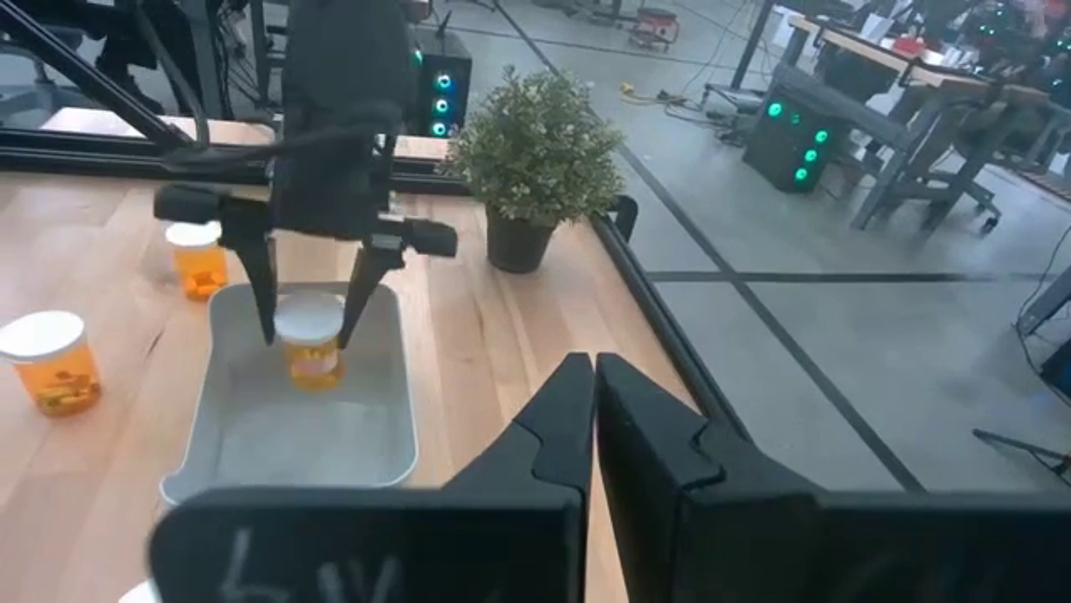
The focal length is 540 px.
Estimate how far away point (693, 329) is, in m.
2.103
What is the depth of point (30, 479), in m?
0.349
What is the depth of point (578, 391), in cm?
9.0
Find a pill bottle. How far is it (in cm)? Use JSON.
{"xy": [42, 340], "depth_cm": 35.9}
